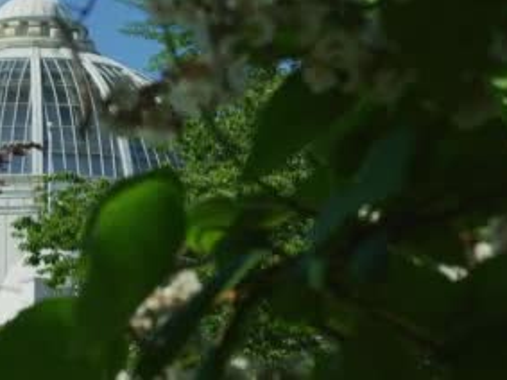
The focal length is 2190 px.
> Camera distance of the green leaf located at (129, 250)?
The depth is 2040mm.
